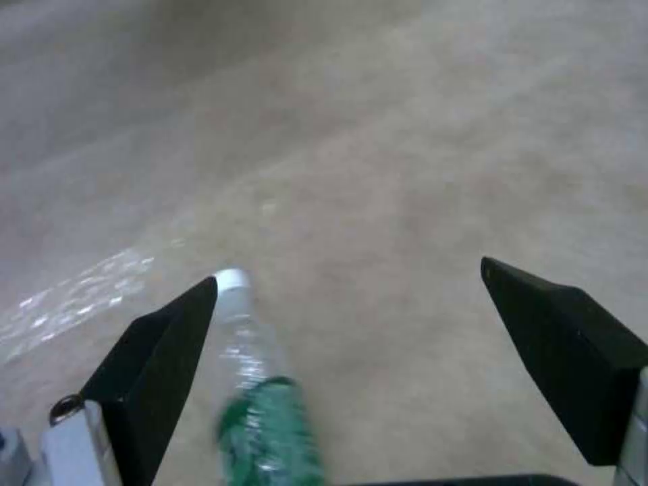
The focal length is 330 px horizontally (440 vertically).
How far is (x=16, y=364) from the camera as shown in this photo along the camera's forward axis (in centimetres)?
26.1

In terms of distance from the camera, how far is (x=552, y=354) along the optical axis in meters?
0.091

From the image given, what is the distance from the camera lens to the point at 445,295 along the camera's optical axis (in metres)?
0.293

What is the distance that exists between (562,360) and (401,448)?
176 millimetres

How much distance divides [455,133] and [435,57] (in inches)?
4.49

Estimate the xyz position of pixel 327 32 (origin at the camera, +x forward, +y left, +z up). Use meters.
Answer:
(0.471, -0.006, 0.220)

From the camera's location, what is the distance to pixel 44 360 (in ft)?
0.863

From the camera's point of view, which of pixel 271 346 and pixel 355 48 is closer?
pixel 271 346

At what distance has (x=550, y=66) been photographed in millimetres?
443

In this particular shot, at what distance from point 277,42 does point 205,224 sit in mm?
243

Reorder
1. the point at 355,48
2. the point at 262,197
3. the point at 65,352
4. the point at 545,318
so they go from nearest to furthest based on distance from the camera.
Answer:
the point at 545,318 < the point at 65,352 < the point at 262,197 < the point at 355,48

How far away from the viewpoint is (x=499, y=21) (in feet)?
1.600

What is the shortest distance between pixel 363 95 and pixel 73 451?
396 millimetres

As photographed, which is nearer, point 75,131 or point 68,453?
point 68,453

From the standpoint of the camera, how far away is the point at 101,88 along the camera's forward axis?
16.24 inches

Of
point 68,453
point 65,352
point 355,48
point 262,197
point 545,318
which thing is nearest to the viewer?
point 68,453

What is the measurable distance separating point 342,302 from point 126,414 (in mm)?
225

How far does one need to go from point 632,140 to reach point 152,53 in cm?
59.7

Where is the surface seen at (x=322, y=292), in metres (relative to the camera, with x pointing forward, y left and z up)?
(0.293, 0.001, -0.035)

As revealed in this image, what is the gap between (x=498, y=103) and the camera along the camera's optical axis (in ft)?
1.335

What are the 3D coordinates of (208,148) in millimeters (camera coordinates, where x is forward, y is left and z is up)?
(368, 127, 76)

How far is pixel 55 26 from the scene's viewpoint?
0.472m

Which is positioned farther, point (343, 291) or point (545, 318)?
point (343, 291)
